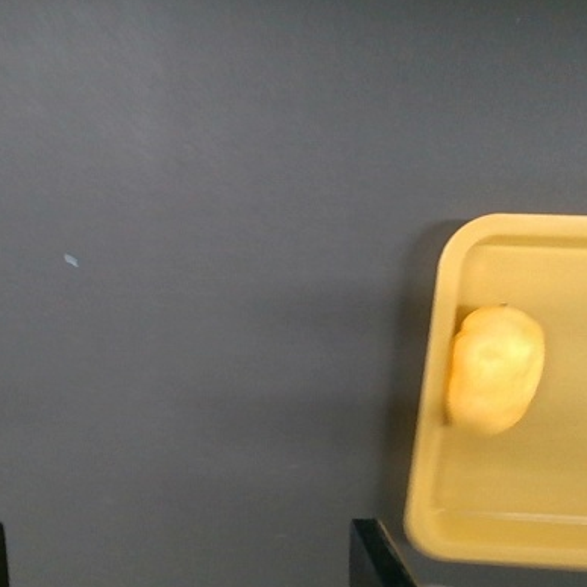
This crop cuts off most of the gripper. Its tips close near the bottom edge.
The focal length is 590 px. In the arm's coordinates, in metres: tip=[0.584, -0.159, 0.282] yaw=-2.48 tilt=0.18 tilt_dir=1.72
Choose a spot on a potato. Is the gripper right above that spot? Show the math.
Potato: at (496, 367)
Spot straight below the gripper: (236, 326)
Error right in the picture ≈ 0.175 m
Error up in the picture ≈ -0.017 m
Picture right, in the arm's axes = (cos(yaw), sin(yaw)) = (cos(-2.48), sin(-2.48)) = (-0.789, -0.614)
Picture up, in the arm's axes = (-sin(yaw), cos(yaw)) = (0.614, -0.789)
Move = error right · picture right + error up · picture up = 0.175 · (-0.789, -0.614) + (-0.017) · (0.614, -0.789) = (-0.149, -0.094) m
New position = tip + move = (0.584, -0.159) + (-0.149, -0.094) = (0.435, -0.253) m
Distance to move = √((-0.149)² + (-0.094)²) = 0.176 m
Lined up (within 0.02 m)? 0.176 ≥ 0.02, so no
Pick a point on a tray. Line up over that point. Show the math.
Tray: at (577, 536)
Spot straight below the gripper: (236, 326)
Error right in the picture ≈ 0.265 m
Error up in the picture ≈ -0.166 m
Picture right, in the arm's axes = (cos(yaw), sin(yaw)) = (cos(-2.48), sin(-2.48)) = (-0.789, -0.614)
Picture up, in the arm's axes = (-sin(yaw), cos(yaw)) = (0.614, -0.789)
Move = error right · picture right + error up · picture up = 0.265 · (-0.789, -0.614) + (-0.166) · (0.614, -0.789) = (-0.311, -0.032) m
New position = tip + move = (0.584, -0.159) + (-0.311, -0.032) = (0.273, -0.191) m
Distance to move = √((-0.311)² + (-0.032)²) = 0.313 m
Already lined up (within 0.02 m)? 0.313 ≥ 0.02, so no
